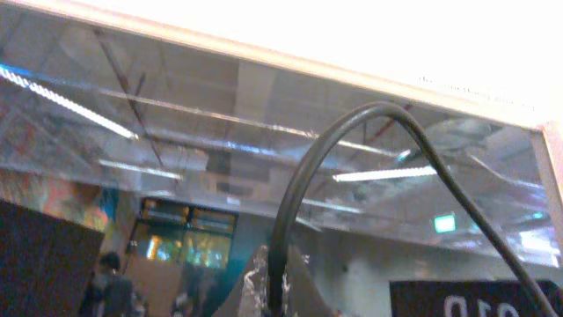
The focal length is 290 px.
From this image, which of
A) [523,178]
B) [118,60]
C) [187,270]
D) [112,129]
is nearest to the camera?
[118,60]

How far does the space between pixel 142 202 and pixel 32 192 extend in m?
1.223

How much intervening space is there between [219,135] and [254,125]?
1.135 ft

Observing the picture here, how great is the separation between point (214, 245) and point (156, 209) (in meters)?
0.887

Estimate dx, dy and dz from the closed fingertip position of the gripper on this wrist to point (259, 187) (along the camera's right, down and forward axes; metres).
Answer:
(-0.235, 0.259, 2.818)

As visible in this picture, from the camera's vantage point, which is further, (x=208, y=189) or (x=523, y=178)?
(x=208, y=189)

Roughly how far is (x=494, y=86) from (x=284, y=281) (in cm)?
117.0

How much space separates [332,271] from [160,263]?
1916 mm

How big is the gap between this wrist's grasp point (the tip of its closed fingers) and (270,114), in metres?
1.891

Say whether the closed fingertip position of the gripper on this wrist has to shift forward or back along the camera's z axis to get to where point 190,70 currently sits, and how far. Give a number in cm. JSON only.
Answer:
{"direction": "forward", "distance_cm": 156.3}

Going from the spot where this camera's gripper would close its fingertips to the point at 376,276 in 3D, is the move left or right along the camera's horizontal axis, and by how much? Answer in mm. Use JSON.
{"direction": "right", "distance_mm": 1049}

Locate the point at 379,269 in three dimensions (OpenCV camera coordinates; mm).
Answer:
(1089, 1237, 3180)

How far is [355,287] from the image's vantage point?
310.2 centimetres

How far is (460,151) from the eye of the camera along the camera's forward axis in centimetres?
178.9

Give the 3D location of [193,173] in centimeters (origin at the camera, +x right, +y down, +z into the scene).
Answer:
(-88.0, 13.8, 284.8)

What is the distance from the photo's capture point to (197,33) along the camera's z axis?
925mm

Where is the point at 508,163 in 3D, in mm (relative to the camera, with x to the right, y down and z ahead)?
(1433, 26, 1793)

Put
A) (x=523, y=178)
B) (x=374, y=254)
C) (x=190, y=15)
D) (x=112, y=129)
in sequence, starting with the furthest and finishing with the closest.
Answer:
(x=374, y=254) > (x=112, y=129) > (x=523, y=178) > (x=190, y=15)

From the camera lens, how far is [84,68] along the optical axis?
5.541ft

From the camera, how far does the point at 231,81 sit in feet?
5.571

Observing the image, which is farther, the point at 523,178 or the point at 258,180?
the point at 258,180

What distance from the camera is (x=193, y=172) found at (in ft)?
9.304

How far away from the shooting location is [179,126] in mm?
2239

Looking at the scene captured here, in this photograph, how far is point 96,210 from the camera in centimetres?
305.7

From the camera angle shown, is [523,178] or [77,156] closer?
[523,178]

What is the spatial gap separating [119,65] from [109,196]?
211.0 cm

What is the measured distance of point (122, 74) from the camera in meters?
1.734
